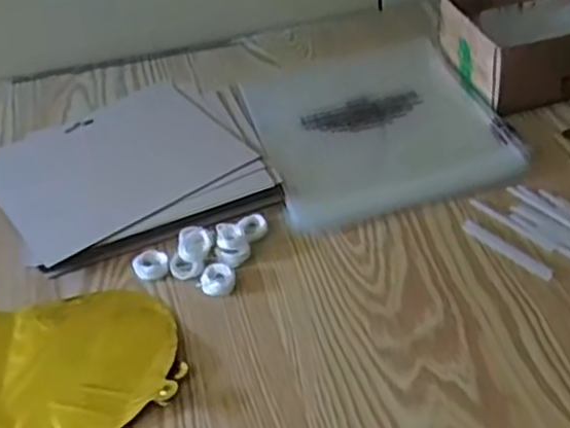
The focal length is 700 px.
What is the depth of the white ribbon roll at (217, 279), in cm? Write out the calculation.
Opposite edges: (199, 279), (235, 279)
Real size ~ 2.6 cm
Size in the image = 235 - 199 = 36 px
Distance = focal length * real size / size in the image = 700 * 2.6 / 36 = 50.6 cm
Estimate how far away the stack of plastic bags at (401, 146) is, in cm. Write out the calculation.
Opposite edges: (285, 208), (521, 142)
Real size ~ 22.6 cm
Size in the image = sqrt((521 - 285)**2 + (208 - 142)**2) = 245 px
Distance = focal length * real size / size in the image = 700 * 22.6 / 245 = 64.6 cm
